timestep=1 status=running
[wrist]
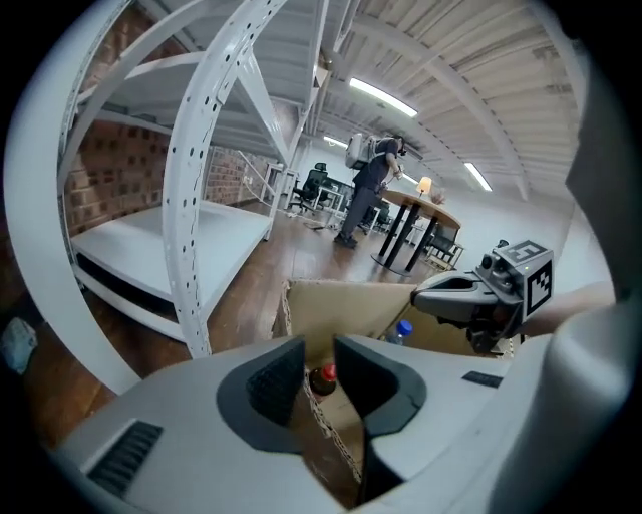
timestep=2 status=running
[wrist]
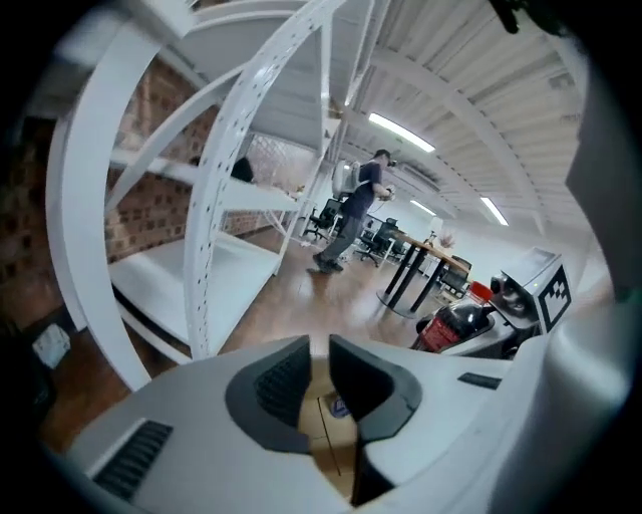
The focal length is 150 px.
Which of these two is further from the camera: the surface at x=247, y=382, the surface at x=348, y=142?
surface at x=348, y=142
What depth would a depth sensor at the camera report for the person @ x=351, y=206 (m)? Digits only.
1.49
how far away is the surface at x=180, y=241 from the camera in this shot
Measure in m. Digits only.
0.70
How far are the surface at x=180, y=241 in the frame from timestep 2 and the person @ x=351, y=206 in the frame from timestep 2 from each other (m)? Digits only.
1.45
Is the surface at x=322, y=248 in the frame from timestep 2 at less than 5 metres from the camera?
yes
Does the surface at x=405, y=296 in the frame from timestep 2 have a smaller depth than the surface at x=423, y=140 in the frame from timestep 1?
yes
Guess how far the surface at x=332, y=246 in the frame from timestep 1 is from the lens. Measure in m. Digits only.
1.55
